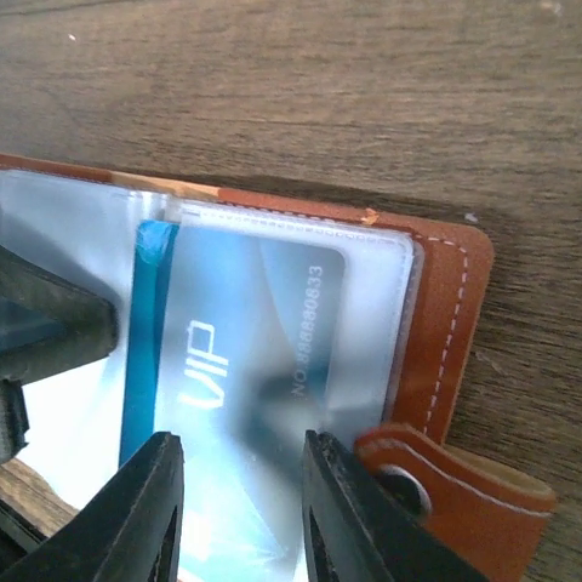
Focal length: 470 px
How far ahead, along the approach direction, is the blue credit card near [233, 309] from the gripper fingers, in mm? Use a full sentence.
Along where the gripper points, the separation between its tips and the blue credit card near [233, 309] is 20 millimetres.
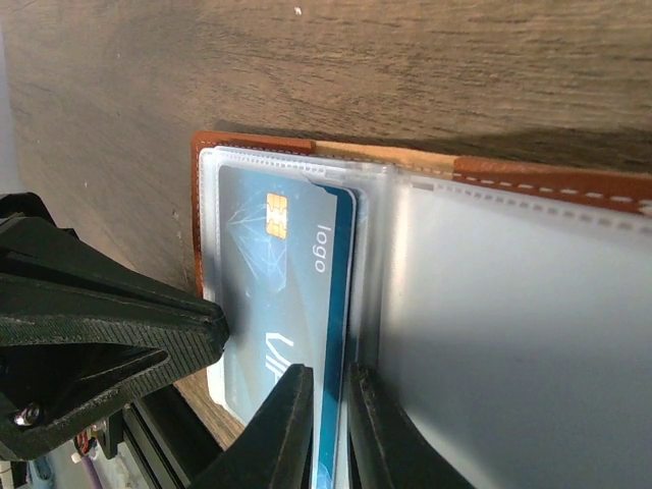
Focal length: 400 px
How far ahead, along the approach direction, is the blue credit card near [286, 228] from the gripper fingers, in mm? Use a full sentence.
Along where the gripper points, the separation between its tips and the blue credit card near [286, 228] is 21 millimetres.
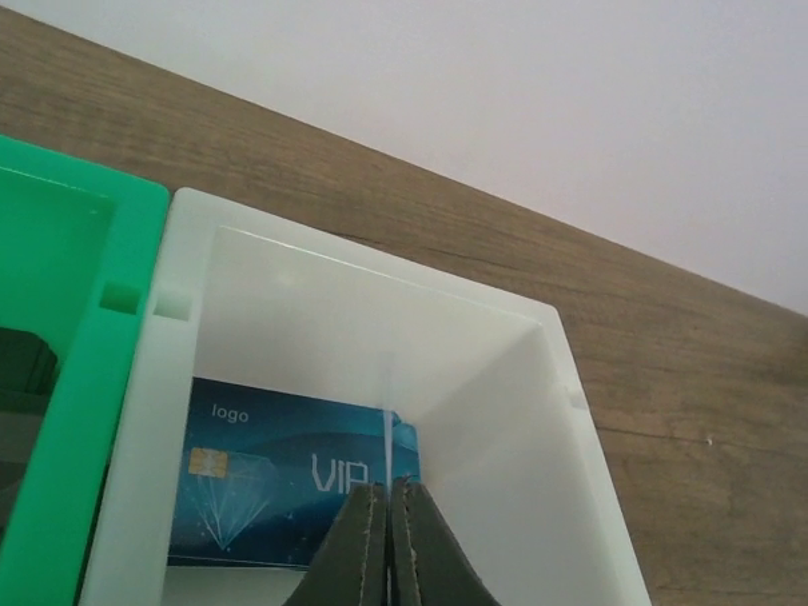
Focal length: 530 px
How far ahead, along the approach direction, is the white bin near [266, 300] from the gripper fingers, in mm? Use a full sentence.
Along where the gripper points, the separation between its tips and the white bin near [266, 300] is 61 millimetres.
